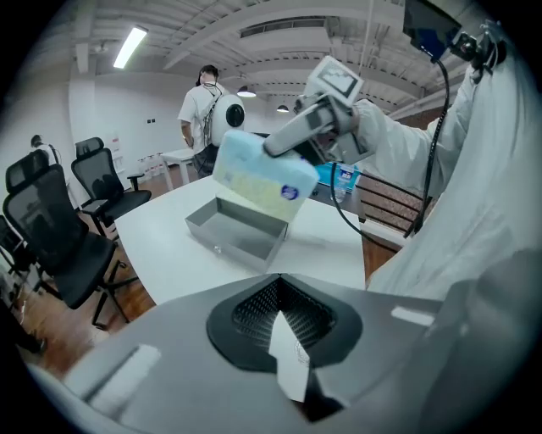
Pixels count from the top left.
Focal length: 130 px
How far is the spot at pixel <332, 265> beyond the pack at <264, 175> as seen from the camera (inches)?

about 5.6 inches

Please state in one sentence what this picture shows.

The picture shows a gripper holding a light blue and yellow package above a white table with an open grey box on it, in a room with black office chairs.

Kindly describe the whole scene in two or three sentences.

In a bright room with a wooden-looking floor, a white table holds an open grey box, and a gripper holds a pale blue and yellow package above it. Black office chairs stand to the left, and a person in a white top stands beyond the table. A large, light-coloured draped form fills the right side, and part of a grey device with a dark recess is visible in the foreground.

